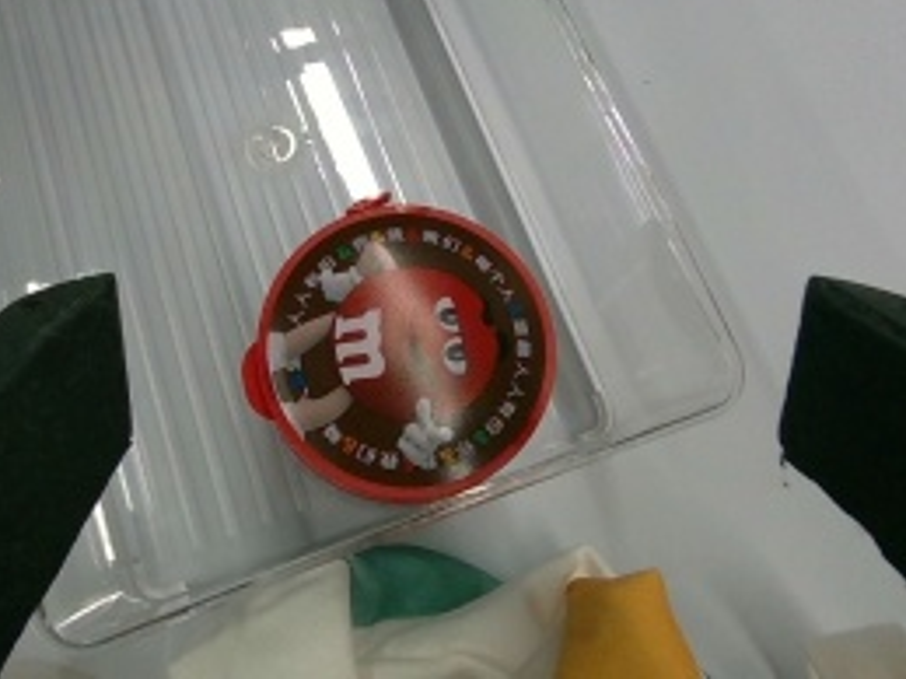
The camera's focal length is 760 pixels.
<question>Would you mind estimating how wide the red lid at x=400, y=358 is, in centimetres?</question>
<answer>6.2 cm</answer>
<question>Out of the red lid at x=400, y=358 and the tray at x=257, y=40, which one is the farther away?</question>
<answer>The tray</answer>
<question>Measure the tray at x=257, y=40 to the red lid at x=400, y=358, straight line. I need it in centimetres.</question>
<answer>16.1 cm</answer>
